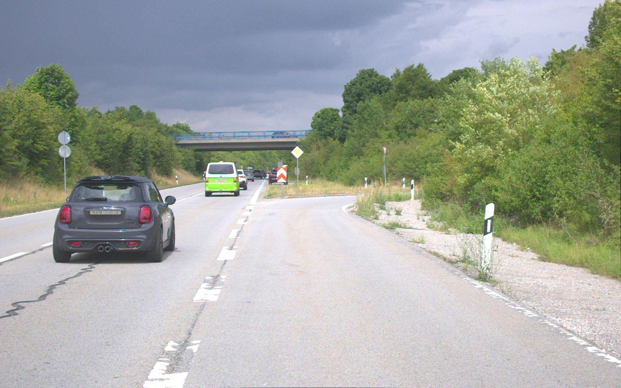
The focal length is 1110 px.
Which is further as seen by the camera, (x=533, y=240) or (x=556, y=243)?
(x=533, y=240)

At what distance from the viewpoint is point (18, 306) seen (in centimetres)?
1197

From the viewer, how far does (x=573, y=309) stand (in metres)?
12.3

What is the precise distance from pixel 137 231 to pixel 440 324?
286 inches

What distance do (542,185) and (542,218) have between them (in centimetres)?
124

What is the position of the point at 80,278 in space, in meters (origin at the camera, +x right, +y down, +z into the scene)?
(-3.03, 1.18, 14.74)

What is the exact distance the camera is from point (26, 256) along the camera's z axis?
18255 mm

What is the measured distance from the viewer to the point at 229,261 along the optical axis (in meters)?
17.5

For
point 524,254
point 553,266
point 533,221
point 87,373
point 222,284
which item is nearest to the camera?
point 87,373

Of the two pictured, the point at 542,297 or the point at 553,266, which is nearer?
the point at 542,297

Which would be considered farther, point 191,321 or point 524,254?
point 524,254

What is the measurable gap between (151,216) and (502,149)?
57.0 feet

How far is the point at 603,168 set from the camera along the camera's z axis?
22289 millimetres

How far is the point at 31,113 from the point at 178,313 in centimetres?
5140

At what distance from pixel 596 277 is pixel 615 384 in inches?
392

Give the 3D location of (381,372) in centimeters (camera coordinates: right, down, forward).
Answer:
(54, 133, 814)

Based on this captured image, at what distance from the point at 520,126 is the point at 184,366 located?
81.2 feet

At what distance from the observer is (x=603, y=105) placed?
1070 inches

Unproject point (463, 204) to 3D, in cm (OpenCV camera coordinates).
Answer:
(530, 50, 3801)

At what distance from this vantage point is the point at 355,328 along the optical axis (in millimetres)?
10245

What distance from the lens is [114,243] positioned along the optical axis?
54.7ft

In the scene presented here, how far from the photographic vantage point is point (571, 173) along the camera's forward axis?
26.4m

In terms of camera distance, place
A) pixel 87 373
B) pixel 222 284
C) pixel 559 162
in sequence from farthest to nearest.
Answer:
1. pixel 559 162
2. pixel 222 284
3. pixel 87 373
